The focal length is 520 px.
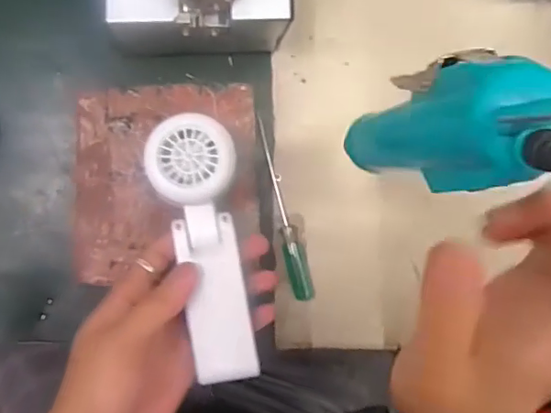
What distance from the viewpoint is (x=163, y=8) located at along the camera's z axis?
32.8cm

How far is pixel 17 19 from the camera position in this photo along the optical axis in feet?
1.546

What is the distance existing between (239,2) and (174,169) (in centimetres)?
11.8

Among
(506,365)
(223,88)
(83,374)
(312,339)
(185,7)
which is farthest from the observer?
(312,339)

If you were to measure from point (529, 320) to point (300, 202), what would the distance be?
0.646 feet

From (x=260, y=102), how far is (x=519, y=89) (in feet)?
0.808

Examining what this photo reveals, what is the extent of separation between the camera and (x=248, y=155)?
1.234 ft

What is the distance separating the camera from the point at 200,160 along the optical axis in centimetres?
31.9

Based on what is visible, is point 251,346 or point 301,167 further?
point 301,167

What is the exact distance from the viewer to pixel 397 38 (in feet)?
1.421

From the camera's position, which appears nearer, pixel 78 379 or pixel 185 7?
pixel 78 379

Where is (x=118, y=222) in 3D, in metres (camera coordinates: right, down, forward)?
(-0.111, 0.012, 0.356)

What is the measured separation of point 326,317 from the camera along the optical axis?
42.1 centimetres

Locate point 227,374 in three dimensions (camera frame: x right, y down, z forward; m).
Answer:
(-0.032, 0.104, 0.332)

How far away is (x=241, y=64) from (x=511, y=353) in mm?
266

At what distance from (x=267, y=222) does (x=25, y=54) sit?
313 mm

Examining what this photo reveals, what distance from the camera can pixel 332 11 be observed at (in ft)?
1.391

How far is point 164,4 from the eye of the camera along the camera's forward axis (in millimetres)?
328

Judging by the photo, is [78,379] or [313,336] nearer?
[78,379]

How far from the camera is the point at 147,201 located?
1.184ft

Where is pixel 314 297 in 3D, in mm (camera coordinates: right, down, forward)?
(26, 68, 420)

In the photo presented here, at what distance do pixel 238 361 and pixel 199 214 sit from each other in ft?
0.307

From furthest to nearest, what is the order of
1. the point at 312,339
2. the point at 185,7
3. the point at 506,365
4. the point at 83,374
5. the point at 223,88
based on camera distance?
the point at 312,339, the point at 223,88, the point at 185,7, the point at 83,374, the point at 506,365
